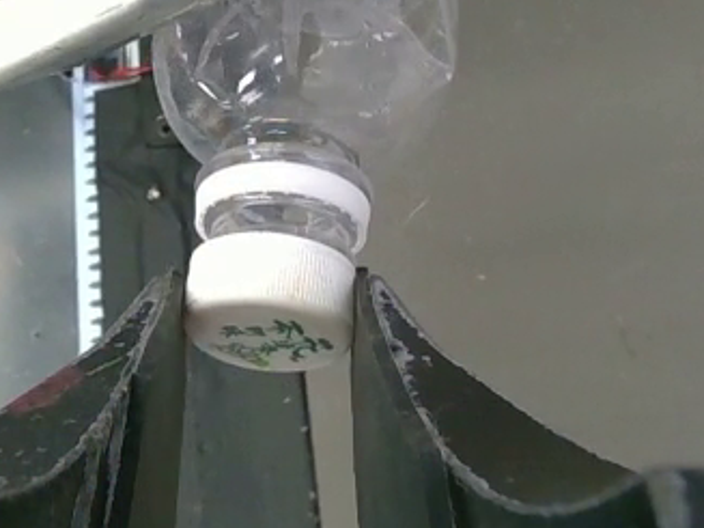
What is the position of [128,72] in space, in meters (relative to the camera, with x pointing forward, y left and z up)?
(0.515, 0.141, 0.120)

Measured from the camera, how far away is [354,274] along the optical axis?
0.145m

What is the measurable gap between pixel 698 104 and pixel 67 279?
372 mm

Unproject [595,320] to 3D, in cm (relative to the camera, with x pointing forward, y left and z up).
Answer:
(45.1, -12.5, -2.8)

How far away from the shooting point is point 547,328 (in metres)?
0.454

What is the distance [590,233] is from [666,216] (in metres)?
0.040

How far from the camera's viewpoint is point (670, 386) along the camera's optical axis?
44.0 centimetres

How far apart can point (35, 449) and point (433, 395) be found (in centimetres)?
4.1

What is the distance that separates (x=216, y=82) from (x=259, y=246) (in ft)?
0.150

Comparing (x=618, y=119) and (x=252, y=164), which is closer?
(x=252, y=164)

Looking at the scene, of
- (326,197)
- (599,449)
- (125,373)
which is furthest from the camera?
(599,449)

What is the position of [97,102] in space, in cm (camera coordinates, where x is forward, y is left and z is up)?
(51.6, 16.0, 10.2)

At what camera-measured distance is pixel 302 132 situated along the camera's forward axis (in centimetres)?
16.0

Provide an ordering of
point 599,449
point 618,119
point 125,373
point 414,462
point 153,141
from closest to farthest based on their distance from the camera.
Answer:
point 414,462
point 125,373
point 599,449
point 618,119
point 153,141

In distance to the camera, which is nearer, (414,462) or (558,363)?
(414,462)

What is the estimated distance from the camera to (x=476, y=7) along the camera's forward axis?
0.494 m

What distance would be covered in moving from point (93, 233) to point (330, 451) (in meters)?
0.450

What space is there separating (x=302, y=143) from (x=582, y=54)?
1.196 feet

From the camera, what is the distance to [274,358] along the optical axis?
14.5cm

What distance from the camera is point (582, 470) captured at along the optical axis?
7.1 cm

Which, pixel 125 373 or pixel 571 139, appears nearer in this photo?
pixel 125 373

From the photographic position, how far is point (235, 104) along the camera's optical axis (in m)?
0.164

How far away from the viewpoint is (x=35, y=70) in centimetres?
11.1
